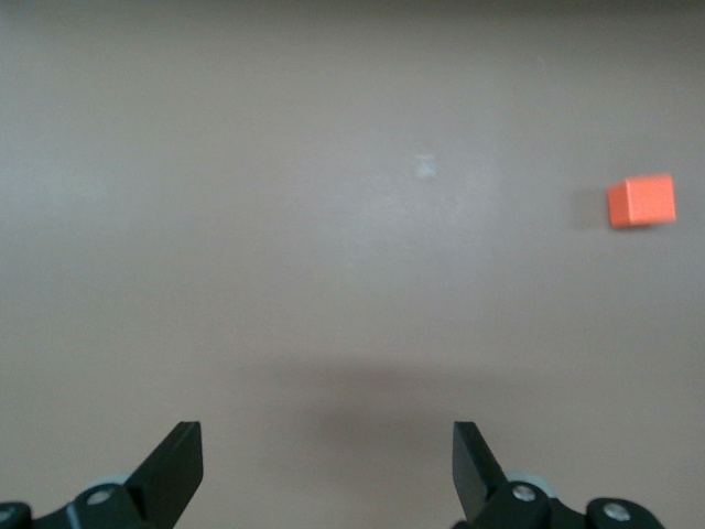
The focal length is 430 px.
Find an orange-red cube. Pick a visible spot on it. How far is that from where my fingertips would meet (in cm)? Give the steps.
Where the fingertips would meet: pixel (329, 430), depth ≈ 16.4 cm
Orange-red cube: pixel (642, 201), depth ≈ 48.7 cm
Forward = object depth - fingertip depth = 48.7 - 16.4 = 32.3 cm
Right of the fingertips ≈ 34.1 cm
Down from the fingertips ≈ -14.1 cm
Total distance = sqrt(forward^2 + right^2 + down^2) = sqrt(32.3^2 + 34.1^2 + (-14.1)^2) = 49.0 cm
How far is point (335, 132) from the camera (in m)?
0.57
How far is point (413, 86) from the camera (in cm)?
55.7
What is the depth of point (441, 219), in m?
0.55
